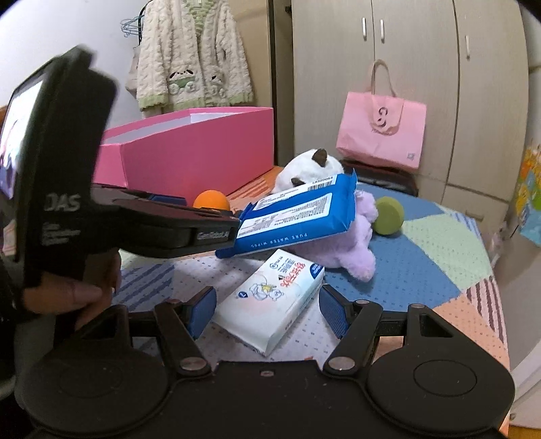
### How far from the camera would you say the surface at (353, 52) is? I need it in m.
around 0.763 m

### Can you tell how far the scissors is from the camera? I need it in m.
I don't see the scissors anywhere in the frame.

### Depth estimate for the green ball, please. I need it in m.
around 0.237 m

